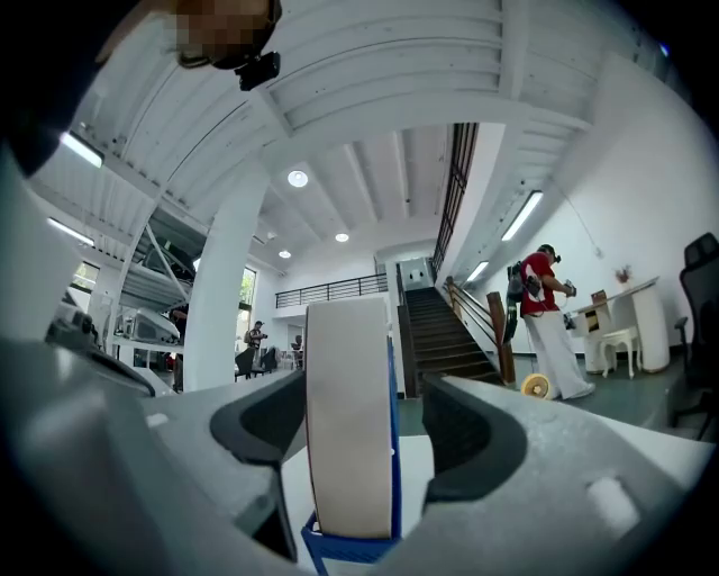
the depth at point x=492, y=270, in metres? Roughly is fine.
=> 3.8 m
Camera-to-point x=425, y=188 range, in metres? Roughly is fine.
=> 5.9 m
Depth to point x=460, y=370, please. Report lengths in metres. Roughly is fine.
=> 2.2 m
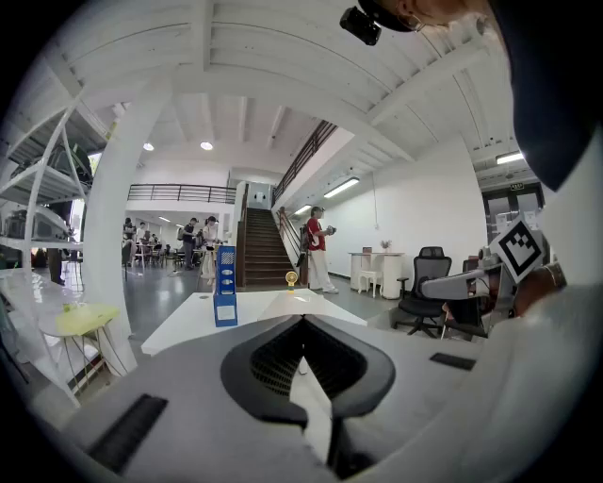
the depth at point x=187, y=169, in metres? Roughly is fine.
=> 5.3 m
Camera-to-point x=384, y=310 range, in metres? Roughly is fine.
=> 1.6 m
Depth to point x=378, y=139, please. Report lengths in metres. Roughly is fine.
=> 1.6 m
